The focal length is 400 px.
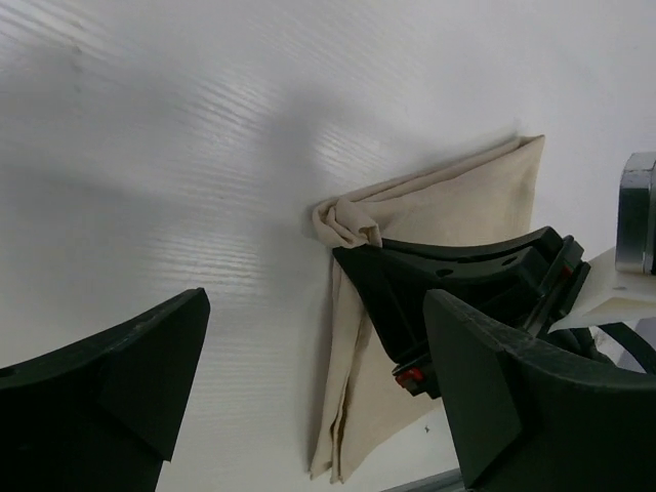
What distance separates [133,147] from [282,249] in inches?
3.86

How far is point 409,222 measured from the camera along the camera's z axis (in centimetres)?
29.4

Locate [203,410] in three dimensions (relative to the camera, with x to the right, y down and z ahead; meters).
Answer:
(-0.079, 0.099, 0.249)

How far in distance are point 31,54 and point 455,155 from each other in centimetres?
25.4

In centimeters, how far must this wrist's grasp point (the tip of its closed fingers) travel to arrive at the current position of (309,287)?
11.4

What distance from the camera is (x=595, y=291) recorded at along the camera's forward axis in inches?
6.13

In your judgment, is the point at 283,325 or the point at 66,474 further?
the point at 283,325

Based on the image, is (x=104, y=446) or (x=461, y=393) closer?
(x=104, y=446)

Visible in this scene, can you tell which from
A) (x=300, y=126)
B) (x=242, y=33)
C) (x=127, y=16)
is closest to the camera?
(x=127, y=16)

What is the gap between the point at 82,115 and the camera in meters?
0.16

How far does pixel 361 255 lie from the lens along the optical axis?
236 millimetres

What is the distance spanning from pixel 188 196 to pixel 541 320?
16.9 cm

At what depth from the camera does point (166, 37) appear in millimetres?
171

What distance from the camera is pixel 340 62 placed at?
0.22 meters

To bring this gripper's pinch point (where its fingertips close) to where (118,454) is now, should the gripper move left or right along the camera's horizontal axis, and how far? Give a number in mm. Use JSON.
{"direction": "left", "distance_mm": 41}

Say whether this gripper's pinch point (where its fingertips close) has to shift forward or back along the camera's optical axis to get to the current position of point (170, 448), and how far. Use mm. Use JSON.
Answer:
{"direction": "back", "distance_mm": 34}

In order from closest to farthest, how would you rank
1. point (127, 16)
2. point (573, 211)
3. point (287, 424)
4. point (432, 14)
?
point (127, 16), point (432, 14), point (287, 424), point (573, 211)

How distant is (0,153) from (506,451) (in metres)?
0.20

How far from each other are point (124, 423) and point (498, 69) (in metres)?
0.32

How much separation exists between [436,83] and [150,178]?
189 mm

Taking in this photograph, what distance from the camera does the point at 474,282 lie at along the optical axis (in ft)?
0.58

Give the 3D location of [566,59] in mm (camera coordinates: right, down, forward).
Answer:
(199, -162, 335)

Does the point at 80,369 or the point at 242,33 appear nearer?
the point at 80,369

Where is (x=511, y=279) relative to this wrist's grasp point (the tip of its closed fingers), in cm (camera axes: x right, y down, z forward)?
(8.0, -0.5, 1.5)

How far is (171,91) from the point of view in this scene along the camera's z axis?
18.0 cm

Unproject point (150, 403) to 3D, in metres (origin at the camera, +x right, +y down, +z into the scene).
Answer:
(-0.046, 0.039, 0.102)

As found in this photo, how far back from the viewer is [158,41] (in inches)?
6.70
